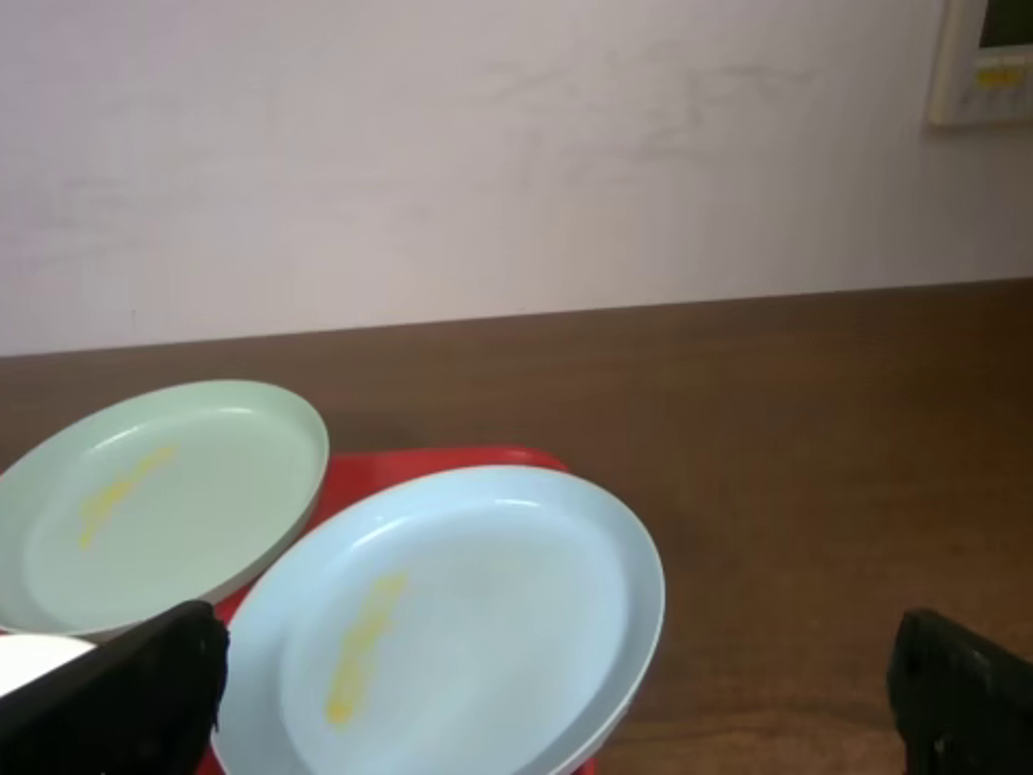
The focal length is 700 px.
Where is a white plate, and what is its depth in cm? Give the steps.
Position in the image: (446, 625)
Edge pixels: (233, 621), (659, 621)
Span in the image = 659 - 233 = 426 px
Physical span ≈ 18.3 cm
Distance from the camera = focal length * physical span / span in the image = 700 * 18.3 / 426 = 30.1 cm
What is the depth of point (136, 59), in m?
0.524
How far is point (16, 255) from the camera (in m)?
0.588
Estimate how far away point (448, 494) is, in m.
0.371
